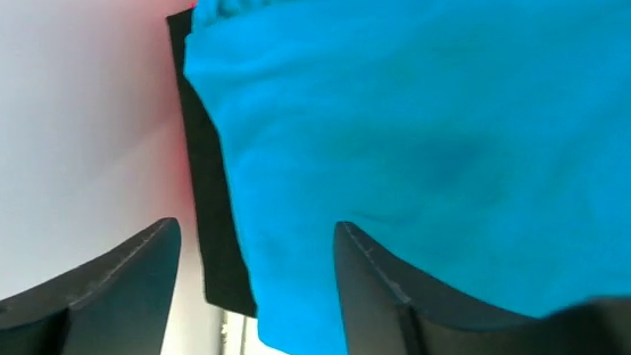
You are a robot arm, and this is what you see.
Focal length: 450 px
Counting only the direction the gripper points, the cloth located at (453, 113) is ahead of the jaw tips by 6 cm.
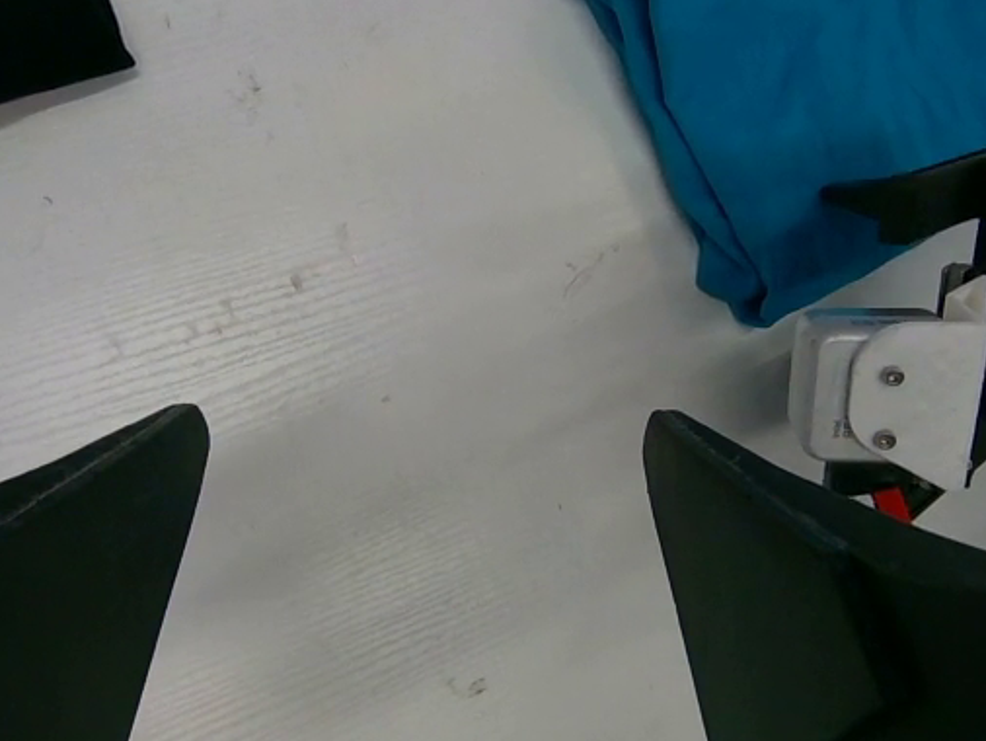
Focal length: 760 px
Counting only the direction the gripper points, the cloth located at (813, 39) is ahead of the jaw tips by 26 cm.
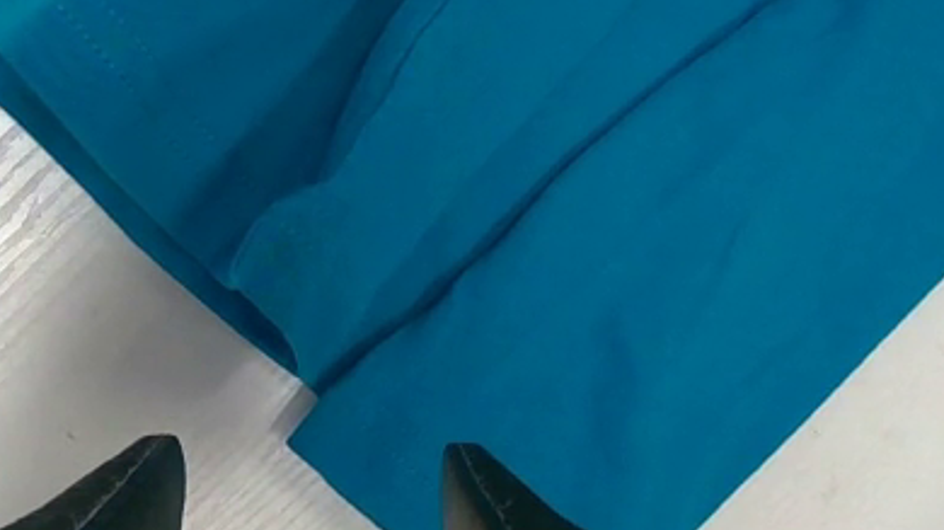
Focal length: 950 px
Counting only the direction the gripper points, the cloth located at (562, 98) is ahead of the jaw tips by 10 cm.
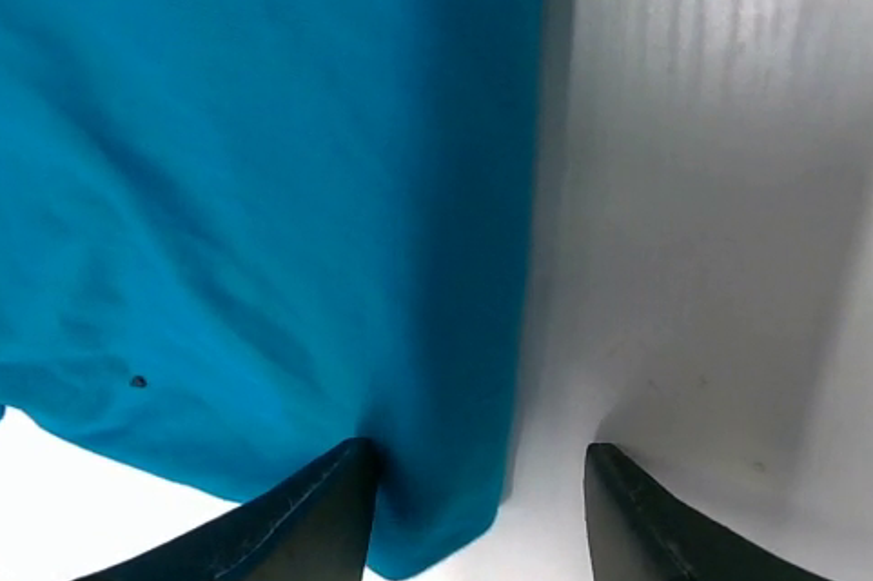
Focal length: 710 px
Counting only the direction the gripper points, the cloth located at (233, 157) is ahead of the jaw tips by 3 cm.
